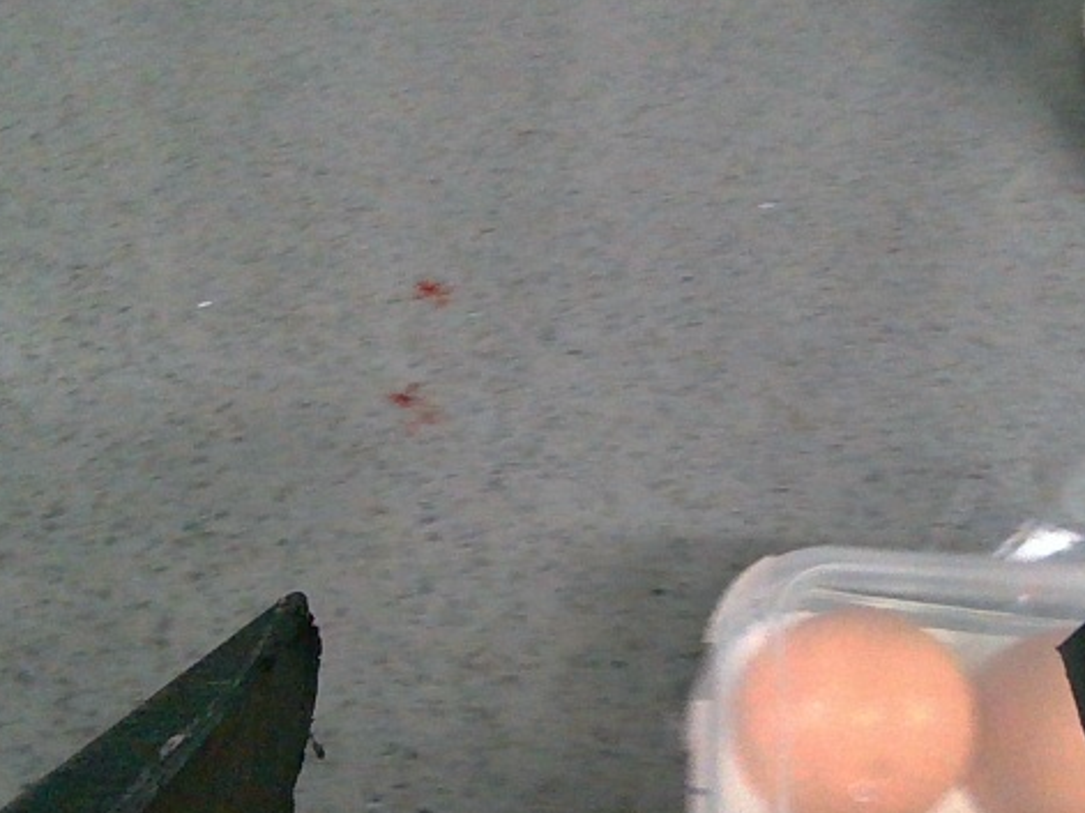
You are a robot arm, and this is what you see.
grip width for the egg @ (853, 705): 0.037 m
depth reading for the egg @ (853, 705): 0.151 m
